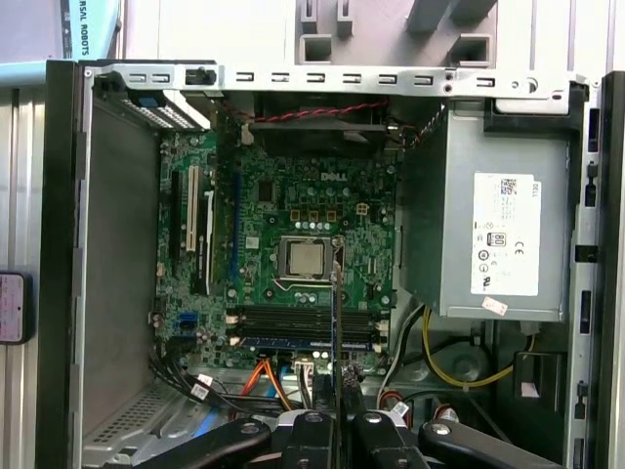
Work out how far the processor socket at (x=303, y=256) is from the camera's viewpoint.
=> 15.3 inches
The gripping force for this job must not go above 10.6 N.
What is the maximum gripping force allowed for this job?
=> 10.6 N
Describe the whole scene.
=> An open computer case lies on a pale metal surface, with a green circuit board in the middle and a grey metal box with a white label on the right. Coloured cables run along the lower part of the case, and a black gripper reaches in from the bottom. Some grey fixtures sit beyond the top edge of the case.
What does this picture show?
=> It shows the inside of an open desktop computer case, seen from above with a black gripper at the bottom edge.
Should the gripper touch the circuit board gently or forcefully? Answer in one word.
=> Gently
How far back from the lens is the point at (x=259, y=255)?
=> 15.6 inches
